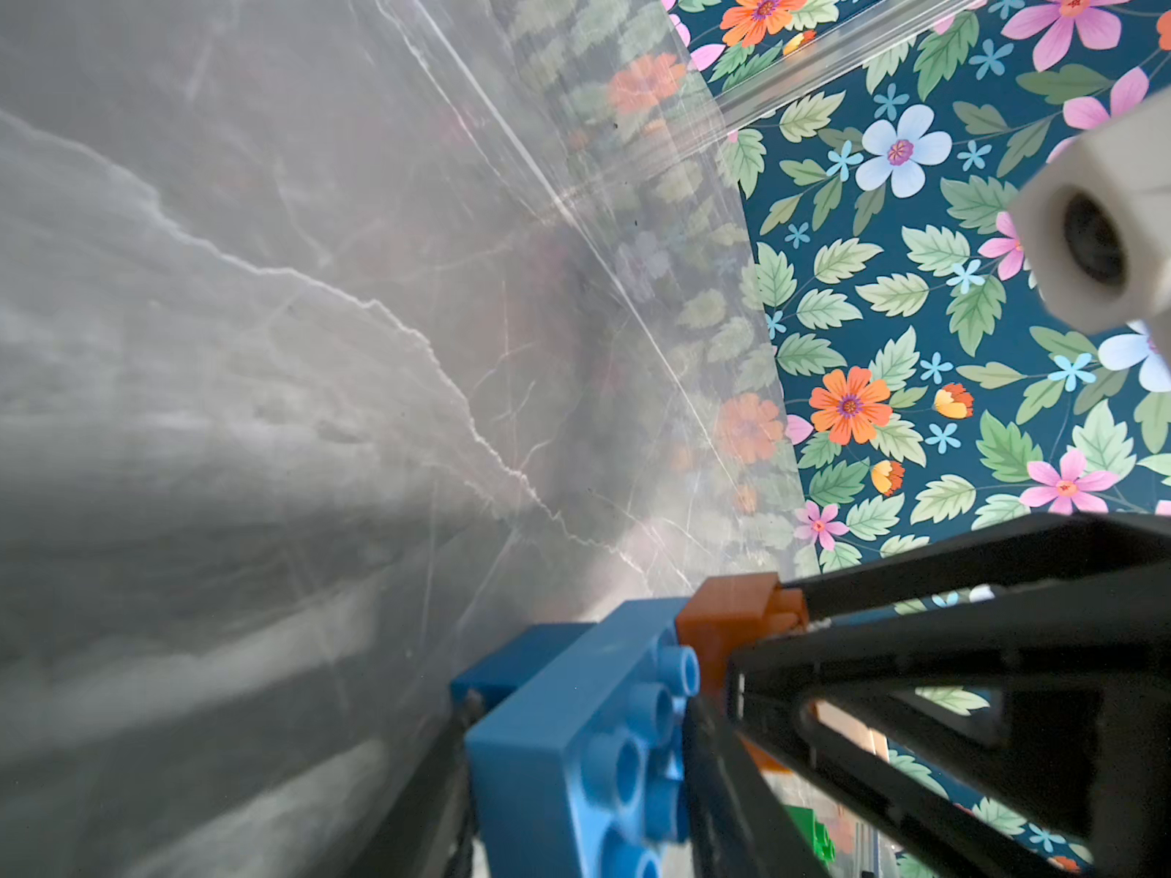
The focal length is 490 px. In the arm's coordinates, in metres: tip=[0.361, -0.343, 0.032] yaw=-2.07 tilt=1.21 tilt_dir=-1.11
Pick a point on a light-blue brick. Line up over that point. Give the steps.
Light-blue brick: at (582, 760)
Spot straight below the gripper: (591, 719)
Error right in the picture ≈ -0.026 m
Error up in the picture ≈ -0.003 m
Picture right, in the arm's axes = (cos(yaw), sin(yaw)) = (cos(-2.07), sin(-2.07)) = (-0.479, -0.878)
Picture up, in the arm's axes = (-sin(yaw), cos(yaw)) = (0.878, -0.479)
Move = error right * picture right + error up * picture up = -0.026 * (-0.479, -0.878) + (-0.003) * (0.878, -0.479) = (0.010, 0.024) m
New position = tip + move = (0.361, -0.343) + (0.010, 0.024) = (0.371, -0.319) m
Distance to move = sqrt(0.010^2 + 0.024^2) = 0.026 m
Lined up to begin with (within 0.02 m)? 0.026 >= 0.02, so no
